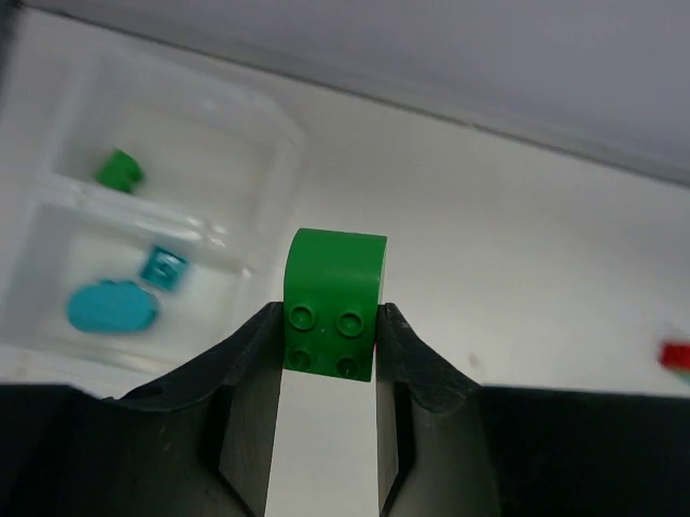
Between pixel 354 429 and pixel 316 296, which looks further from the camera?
pixel 354 429

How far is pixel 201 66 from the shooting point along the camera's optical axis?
410 millimetres

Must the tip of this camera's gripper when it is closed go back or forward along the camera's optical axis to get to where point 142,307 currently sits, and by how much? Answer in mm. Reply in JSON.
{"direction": "forward", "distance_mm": 193}

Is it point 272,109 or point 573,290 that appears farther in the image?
point 573,290

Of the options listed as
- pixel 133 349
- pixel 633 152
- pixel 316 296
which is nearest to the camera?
pixel 316 296

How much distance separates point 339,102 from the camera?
0.44 meters

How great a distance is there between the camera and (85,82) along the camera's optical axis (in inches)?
12.12

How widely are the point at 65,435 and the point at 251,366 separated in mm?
57

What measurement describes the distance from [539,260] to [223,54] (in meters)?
0.41

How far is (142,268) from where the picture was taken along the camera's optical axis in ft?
1.19

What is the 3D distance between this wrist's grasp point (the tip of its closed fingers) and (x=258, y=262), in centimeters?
23.3

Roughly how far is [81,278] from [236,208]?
0.15 metres

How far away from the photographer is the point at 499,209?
473 mm

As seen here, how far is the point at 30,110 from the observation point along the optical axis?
372 millimetres

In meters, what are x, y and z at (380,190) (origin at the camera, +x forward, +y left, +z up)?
(0.441, -0.041, 0.079)

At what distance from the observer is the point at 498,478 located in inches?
1.48

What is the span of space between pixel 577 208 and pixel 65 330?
551mm

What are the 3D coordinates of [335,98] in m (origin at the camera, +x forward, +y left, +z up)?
(0.440, 0.005, 0.175)

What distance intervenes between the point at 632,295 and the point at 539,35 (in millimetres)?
330

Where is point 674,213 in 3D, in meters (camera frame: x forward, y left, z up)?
(0.535, -0.428, 0.066)

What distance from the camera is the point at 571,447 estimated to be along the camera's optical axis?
31mm

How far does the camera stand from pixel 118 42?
1.302 ft

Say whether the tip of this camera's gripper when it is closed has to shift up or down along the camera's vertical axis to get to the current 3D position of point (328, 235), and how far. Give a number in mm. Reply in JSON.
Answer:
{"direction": "up", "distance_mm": 27}

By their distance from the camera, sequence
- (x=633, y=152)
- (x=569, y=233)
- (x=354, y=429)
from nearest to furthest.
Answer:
(x=354, y=429) → (x=569, y=233) → (x=633, y=152)

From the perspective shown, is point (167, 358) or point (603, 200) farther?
point (603, 200)

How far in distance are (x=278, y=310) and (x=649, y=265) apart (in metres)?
0.55

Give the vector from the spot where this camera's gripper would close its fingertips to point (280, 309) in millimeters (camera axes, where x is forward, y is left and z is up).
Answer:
(-11, 14, 2)
